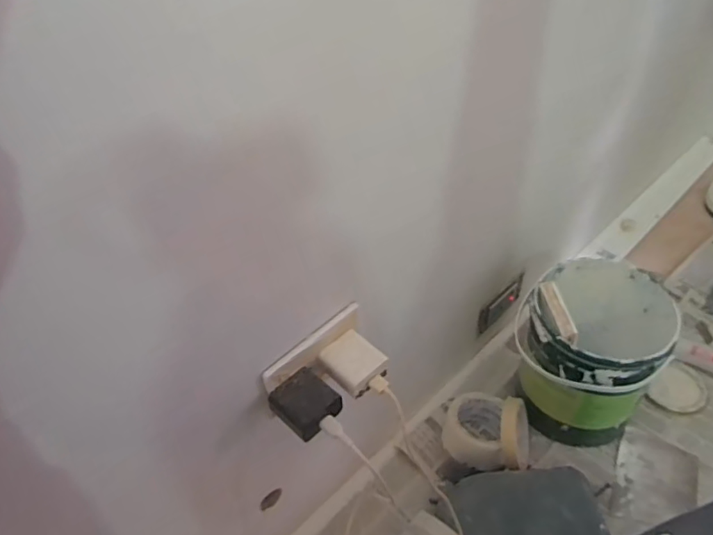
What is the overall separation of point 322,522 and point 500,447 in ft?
0.857

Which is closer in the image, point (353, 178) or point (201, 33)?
point (201, 33)

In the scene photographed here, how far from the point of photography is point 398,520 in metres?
0.723

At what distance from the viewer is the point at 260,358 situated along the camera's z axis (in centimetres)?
47.8

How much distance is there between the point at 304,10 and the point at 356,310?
0.964 ft

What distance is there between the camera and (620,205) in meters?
0.978

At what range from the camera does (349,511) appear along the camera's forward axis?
744 millimetres

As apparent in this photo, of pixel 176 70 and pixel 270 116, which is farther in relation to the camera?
pixel 270 116

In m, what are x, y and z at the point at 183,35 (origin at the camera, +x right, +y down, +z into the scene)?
(-0.099, -0.133, 0.308)

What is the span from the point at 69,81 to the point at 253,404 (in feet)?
1.094

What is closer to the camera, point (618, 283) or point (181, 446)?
point (181, 446)

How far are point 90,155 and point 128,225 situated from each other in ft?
0.173

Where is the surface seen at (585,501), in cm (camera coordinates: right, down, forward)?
(27.2, 27.8, 64.0)

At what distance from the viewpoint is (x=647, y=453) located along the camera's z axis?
77.2 centimetres

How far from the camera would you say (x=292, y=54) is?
36.2 cm

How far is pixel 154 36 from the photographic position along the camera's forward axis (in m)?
0.293

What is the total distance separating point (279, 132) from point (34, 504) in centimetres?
44.5

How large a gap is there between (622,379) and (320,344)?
1.254 feet

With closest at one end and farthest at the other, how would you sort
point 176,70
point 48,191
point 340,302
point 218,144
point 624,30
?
point 48,191, point 176,70, point 218,144, point 340,302, point 624,30

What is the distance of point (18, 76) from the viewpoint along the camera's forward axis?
0.243m

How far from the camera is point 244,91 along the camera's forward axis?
13.72 inches

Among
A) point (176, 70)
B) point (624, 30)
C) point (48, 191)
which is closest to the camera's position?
point (48, 191)

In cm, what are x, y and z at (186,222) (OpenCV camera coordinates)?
(-11.0, -2.9, 34.8)
